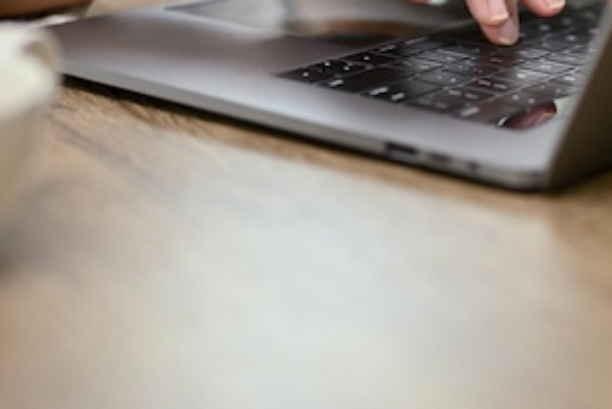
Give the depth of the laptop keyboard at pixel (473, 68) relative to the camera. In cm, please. 89.2
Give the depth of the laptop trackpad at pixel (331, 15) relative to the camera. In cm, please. 100.4
